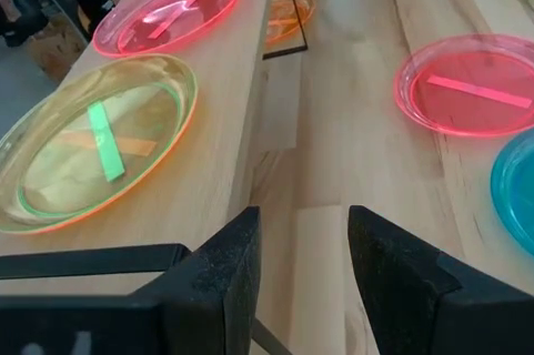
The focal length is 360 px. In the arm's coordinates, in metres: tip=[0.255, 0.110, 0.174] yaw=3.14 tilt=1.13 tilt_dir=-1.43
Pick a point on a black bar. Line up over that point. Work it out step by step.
Black bar: at (142, 259)
Where the gripper would land: below the image
Error right in the image: about -0.071 m
Error up in the image: about 0.006 m
Image right, in the arm's axes = (cos(yaw), sin(yaw)) = (cos(3.14), sin(3.14)) = (-1.000, 0.002)
Image up, in the arm's axes = (-sin(yaw), cos(yaw)) = (-0.002, -1.000)
Move = error right * image right + error up * image up = -0.071 * (-1.000, 0.002) + 0.006 * (-0.002, -1.000) = (0.071, -0.006) m
Goal = tip + move = (0.255, 0.110) + (0.071, -0.006) = (0.326, 0.104) m
Distance to move = sqrt(0.071^2 + (-0.006)^2) = 0.071 m
Lined up to begin with (within 0.02 m)? 0.071 >= 0.02, so no
